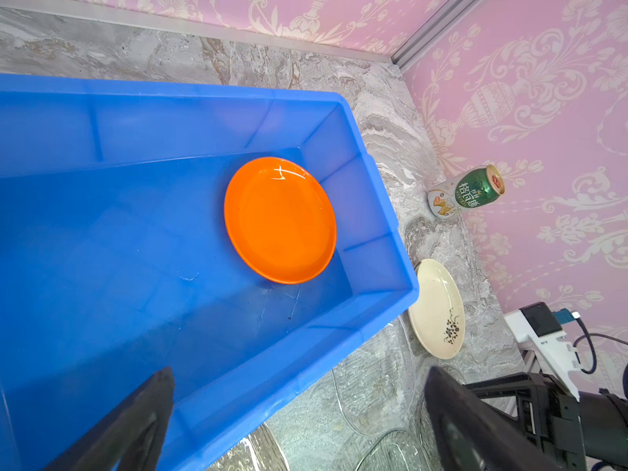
Would nudging the camera leftward bring the cream plate at pixel 437,313 closer to the middle of the view? Answer in JSON.

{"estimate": "no"}

If an object at the centre and the blue plastic bin at pixel 91,282 were listed from left to right, would the blue plastic bin at pixel 91,282 be listed before or after the centre object? Answer in JSON.

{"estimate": "before"}

Would tapping the cream plate at pixel 437,313 from the left move it closer to the middle of the image? Answer in JSON.

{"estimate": "no"}

